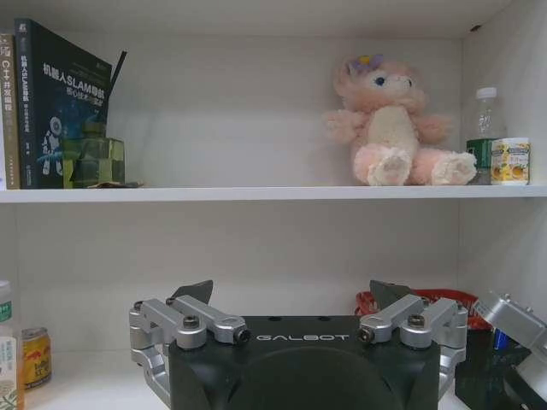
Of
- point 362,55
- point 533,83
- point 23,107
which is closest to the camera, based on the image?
point 23,107

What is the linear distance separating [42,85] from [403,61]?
689 mm

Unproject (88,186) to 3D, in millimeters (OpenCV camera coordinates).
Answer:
(-320, -40, 574)

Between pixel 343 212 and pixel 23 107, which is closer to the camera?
pixel 23 107

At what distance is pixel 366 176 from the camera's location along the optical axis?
549 millimetres

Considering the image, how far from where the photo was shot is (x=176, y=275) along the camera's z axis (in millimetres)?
722

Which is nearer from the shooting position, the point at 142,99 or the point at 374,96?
the point at 374,96

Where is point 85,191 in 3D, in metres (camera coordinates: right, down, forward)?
(-0.265, -0.025, 0.469)

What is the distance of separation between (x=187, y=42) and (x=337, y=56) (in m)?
0.315

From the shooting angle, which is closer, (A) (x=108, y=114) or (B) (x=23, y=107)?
(B) (x=23, y=107)

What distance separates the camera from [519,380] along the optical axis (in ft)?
0.956

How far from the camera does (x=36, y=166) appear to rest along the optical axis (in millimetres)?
515

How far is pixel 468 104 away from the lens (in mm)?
715

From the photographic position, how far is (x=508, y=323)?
0.888 ft

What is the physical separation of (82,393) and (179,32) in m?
0.698

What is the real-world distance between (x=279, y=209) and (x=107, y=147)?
13.82 inches

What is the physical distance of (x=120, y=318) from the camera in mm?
721

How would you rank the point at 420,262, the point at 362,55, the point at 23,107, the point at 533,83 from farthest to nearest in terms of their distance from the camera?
the point at 420,262 → the point at 362,55 → the point at 533,83 → the point at 23,107

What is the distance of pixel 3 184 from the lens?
0.511 meters

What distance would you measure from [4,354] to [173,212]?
0.356m

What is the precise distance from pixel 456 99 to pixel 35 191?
2.672ft

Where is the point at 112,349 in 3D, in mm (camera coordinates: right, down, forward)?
(-352, 303, 723)

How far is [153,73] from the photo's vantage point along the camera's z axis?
694 mm
